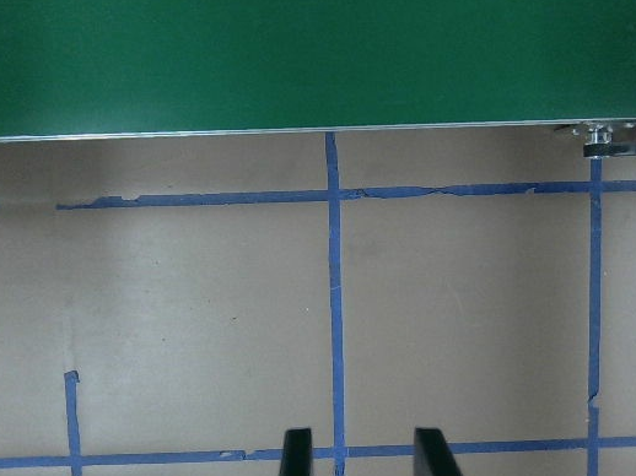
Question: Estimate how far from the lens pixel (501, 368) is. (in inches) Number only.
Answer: 20.6

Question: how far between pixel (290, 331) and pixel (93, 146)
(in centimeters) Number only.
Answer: 24.4

